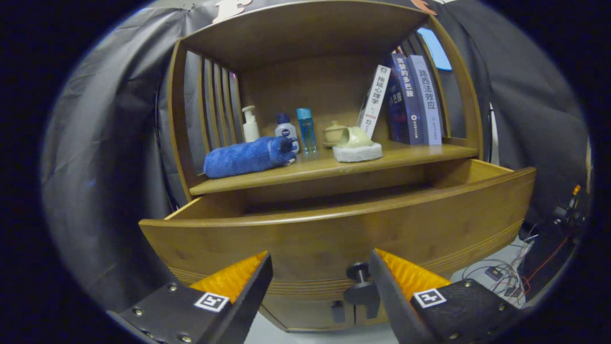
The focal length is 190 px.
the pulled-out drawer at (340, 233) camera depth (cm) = 14.4
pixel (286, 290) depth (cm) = 16.0
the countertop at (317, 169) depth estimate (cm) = 27.1
